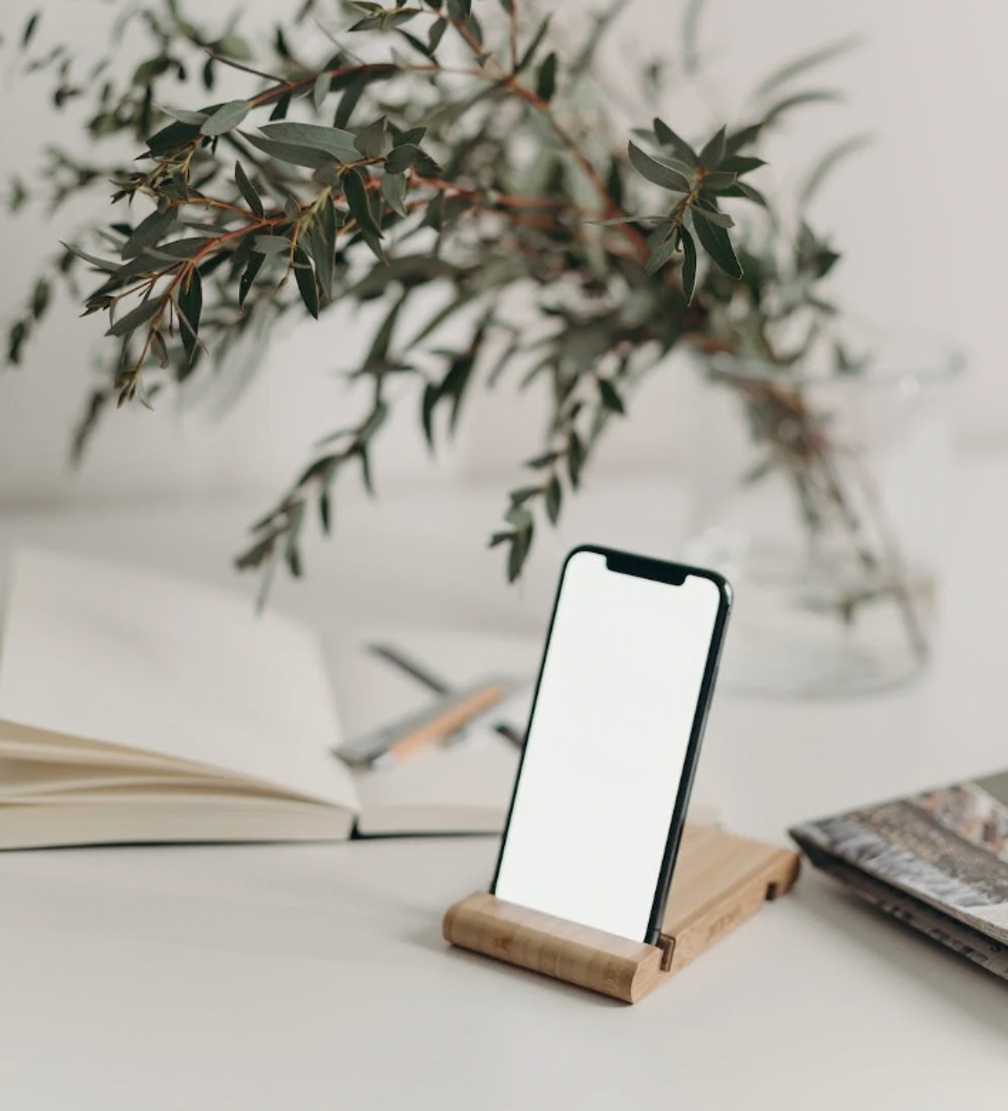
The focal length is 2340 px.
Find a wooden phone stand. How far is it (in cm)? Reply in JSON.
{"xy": [622, 962], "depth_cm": 79.8}
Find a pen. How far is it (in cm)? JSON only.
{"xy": [437, 685], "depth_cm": 107.3}
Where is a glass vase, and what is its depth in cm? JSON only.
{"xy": [823, 514], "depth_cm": 118.0}
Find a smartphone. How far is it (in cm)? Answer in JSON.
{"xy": [612, 741], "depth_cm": 83.4}
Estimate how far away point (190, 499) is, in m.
1.46
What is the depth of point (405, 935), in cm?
84.7
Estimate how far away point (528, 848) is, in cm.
84.4
